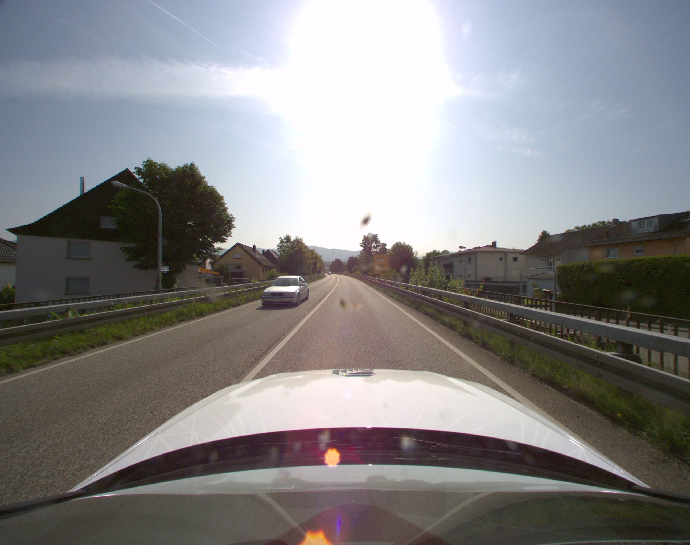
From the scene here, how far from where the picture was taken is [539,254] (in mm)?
37212

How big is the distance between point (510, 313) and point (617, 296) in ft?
51.8

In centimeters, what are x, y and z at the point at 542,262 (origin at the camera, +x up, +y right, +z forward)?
(129, 2856, 3834)

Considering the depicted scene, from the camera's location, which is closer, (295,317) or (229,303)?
(295,317)

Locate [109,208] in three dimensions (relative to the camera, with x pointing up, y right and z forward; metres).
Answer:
(5.47, -21.28, 22.81)

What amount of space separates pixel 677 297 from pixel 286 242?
3896 cm

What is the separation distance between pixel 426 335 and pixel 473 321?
1.18m

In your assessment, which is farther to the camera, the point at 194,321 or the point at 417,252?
the point at 417,252

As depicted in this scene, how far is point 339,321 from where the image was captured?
8.10 meters

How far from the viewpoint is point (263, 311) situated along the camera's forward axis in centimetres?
1068

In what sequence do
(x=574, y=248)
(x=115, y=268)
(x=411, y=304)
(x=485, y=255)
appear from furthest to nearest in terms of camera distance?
(x=485, y=255) > (x=574, y=248) > (x=115, y=268) > (x=411, y=304)

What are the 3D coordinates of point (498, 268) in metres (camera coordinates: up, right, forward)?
(0.49, 29.76, 51.63)

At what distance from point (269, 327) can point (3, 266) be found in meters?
48.2

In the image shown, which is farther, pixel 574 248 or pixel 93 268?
pixel 574 248

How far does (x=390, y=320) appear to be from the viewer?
27.0ft

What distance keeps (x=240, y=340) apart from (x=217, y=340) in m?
0.55

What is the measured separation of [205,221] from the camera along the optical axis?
2204cm

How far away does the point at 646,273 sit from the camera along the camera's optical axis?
1352 centimetres

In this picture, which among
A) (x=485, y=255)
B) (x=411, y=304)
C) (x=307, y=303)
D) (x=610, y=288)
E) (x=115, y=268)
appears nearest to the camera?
(x=411, y=304)

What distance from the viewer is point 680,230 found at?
2370cm

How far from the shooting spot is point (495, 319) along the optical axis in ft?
15.7

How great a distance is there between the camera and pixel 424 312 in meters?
9.42

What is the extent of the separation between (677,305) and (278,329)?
18.4 metres
